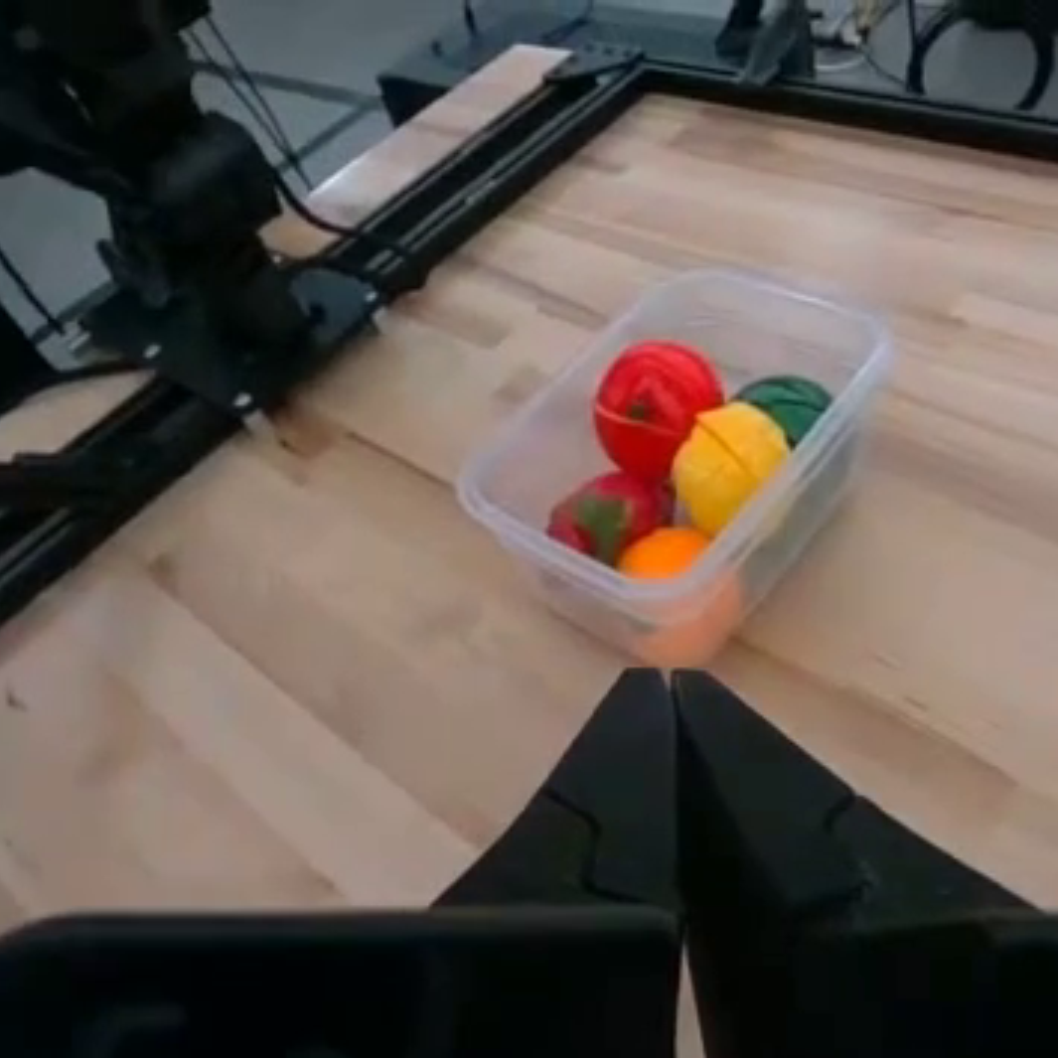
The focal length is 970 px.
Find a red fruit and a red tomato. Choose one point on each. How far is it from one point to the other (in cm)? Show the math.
Red fruit: pixel (618, 508), depth ≈ 40.1 cm
Red tomato: pixel (660, 388), depth ≈ 41.1 cm
Difference across the image ≈ 5.4 cm
Depth difference = 41.1 − 40.1 = 1.0 cm
Straight-line distance = √(difference across the image² + depth difference²) = √(5.4² + 1.0²) = 5.5 cm
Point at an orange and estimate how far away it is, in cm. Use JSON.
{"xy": [678, 642], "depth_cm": 38.8}
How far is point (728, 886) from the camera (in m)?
0.081
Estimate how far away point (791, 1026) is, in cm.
6.8
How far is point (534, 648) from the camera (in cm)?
44.3
